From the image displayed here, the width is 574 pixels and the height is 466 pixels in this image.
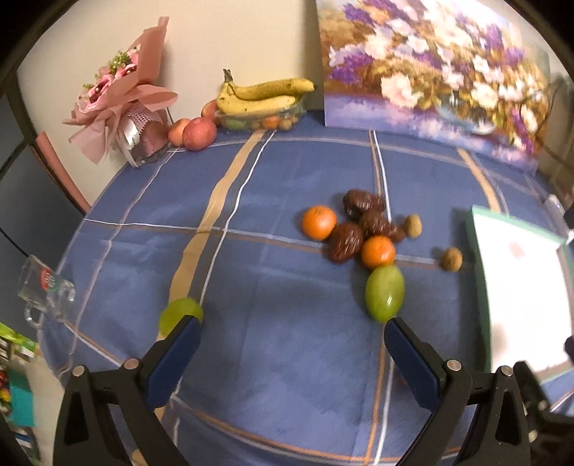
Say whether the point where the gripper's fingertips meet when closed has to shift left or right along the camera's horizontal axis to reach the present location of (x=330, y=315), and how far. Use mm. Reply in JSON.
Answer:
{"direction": "right", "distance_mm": 38}

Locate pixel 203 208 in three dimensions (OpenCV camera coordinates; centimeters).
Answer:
(-12.5, -6.1, 29.6)

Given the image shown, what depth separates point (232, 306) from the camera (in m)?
0.214

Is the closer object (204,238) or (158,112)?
(204,238)

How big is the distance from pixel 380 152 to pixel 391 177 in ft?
0.234

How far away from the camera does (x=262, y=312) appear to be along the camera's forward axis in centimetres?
20.7

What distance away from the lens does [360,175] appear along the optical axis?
11.62 inches

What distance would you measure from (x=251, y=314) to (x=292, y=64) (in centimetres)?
49.6

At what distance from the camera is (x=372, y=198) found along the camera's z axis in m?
0.242

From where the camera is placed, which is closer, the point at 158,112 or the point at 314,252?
the point at 314,252

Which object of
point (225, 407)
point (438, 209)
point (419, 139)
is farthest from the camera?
point (419, 139)

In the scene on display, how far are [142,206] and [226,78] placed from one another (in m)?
0.333

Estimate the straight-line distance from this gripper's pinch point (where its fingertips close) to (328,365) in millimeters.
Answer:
86

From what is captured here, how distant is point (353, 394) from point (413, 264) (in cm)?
14.8

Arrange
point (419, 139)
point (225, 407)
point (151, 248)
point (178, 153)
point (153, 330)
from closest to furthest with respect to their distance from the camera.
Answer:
point (225, 407), point (153, 330), point (151, 248), point (419, 139), point (178, 153)

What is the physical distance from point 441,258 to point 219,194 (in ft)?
1.015

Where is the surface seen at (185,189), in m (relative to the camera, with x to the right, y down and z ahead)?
(-0.175, -0.104, 0.330)

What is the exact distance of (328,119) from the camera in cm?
37.7

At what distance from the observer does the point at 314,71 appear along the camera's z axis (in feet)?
1.192

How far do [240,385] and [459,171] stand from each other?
449 millimetres

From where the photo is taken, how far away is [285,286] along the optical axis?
0.220m

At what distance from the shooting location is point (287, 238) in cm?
25.1

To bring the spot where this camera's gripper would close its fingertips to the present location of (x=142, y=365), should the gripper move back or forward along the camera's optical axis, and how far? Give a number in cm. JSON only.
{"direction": "back", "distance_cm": 7.0}

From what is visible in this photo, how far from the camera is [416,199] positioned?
0.852 feet

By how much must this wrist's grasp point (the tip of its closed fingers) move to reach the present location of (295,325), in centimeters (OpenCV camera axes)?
(0.5, 3.4, 6.6)

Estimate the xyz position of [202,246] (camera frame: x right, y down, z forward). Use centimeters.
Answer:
(-10.9, -0.6, 25.9)

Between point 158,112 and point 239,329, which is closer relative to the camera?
point 239,329
